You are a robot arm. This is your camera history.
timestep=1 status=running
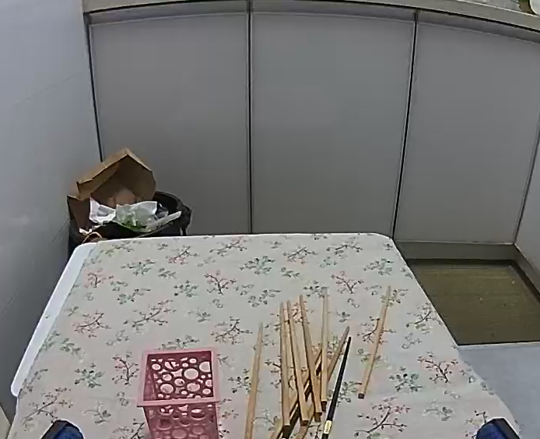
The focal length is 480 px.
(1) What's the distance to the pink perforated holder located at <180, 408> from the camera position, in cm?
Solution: 41.4 cm
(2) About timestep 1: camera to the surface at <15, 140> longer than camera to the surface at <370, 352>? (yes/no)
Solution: yes
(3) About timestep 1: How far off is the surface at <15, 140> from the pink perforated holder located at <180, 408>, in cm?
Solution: 61.3 cm
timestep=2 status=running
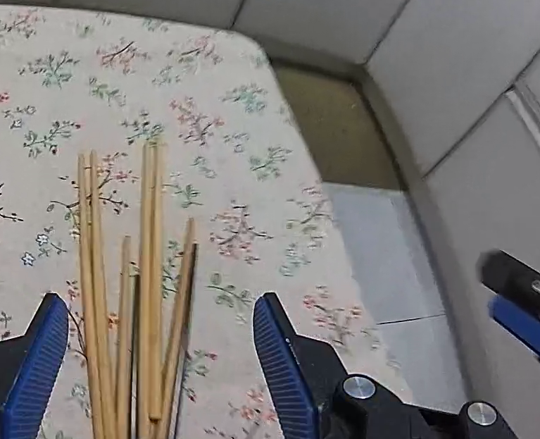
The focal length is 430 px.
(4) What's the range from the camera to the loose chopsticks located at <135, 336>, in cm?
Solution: 27.5 cm
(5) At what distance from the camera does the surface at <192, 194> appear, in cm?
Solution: 35.4 cm
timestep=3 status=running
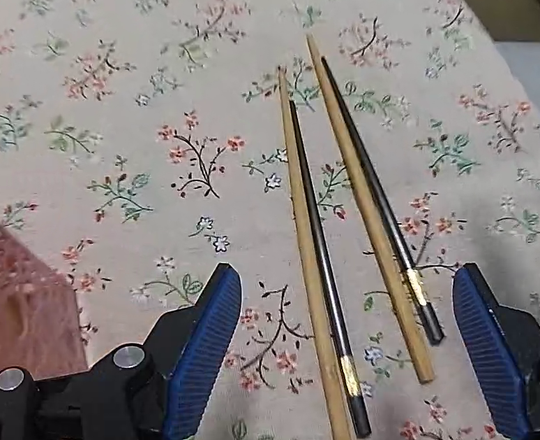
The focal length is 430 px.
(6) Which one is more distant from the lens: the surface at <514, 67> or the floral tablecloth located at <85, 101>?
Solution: the surface at <514, 67>
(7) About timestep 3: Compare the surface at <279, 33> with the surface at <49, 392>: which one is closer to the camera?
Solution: the surface at <49, 392>
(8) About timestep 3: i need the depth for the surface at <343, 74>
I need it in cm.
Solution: 27.7 cm
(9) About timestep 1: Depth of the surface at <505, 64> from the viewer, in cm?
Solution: 112.1 cm
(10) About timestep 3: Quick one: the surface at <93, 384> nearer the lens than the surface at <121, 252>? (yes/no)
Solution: yes
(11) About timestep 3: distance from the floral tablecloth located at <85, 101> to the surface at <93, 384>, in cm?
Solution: 23.9 cm
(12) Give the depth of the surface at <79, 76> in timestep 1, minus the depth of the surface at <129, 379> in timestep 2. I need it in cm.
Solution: 80.2 cm
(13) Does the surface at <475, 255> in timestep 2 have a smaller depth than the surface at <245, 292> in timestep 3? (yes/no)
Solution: no
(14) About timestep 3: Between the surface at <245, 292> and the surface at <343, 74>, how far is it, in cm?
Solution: 16.0 cm
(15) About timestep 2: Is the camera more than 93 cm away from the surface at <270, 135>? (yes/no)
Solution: no
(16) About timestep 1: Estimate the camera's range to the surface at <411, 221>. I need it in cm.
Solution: 132.9 cm
